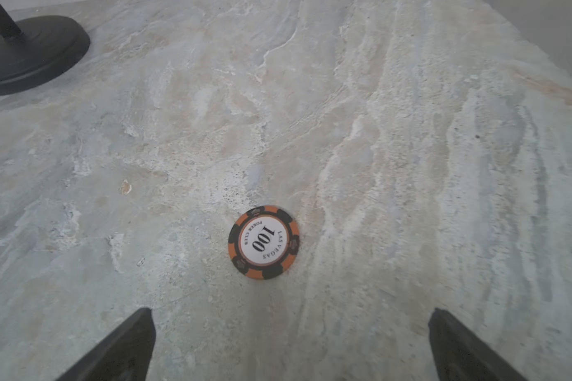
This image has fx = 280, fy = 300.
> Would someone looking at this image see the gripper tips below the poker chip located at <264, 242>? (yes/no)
yes
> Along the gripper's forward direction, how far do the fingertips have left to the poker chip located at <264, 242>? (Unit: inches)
2.4
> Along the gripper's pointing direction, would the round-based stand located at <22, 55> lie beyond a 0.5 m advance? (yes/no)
no
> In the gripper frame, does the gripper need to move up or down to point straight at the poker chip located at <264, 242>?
down
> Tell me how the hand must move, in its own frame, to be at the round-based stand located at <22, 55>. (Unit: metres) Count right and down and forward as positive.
-0.270, -0.055, 0.229
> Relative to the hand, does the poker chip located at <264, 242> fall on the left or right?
left
